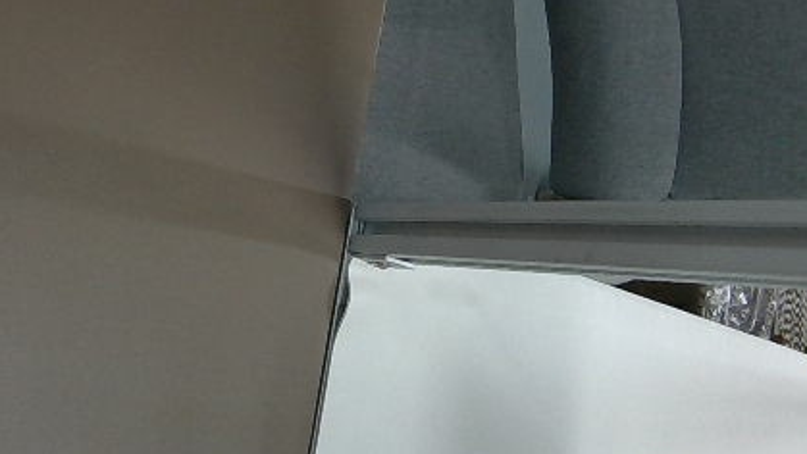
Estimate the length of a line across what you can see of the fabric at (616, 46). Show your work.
Actual size ≈ 16.3 cm
Edge pixels: (551, 50), (678, 43)
Apparent size = √((678 - 551)² + (50 - 43)²) = 127 px
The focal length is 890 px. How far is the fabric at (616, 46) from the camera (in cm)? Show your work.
Depth = focal length × actual size / apparent size = 890 × 16.3 / 127 = 114.2 cm
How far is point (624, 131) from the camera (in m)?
1.188
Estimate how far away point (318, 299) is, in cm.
50.8
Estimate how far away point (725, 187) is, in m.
1.169
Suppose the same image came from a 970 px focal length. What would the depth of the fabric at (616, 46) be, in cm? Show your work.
Depth = focal length × actual size / apparent size = 970 × 16.3 / 127 = 124.5 cm
